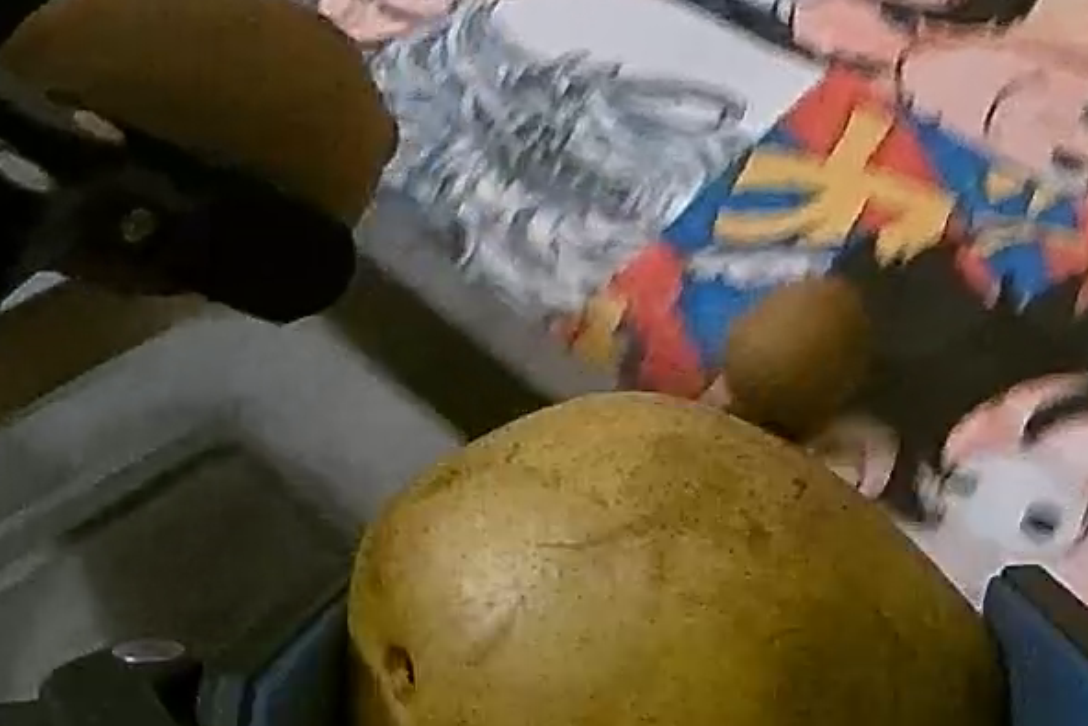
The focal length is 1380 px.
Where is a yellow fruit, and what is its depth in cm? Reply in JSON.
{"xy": [646, 657], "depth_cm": 11.2}
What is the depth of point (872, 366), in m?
0.278
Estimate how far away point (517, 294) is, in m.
0.279
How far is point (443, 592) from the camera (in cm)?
11.8
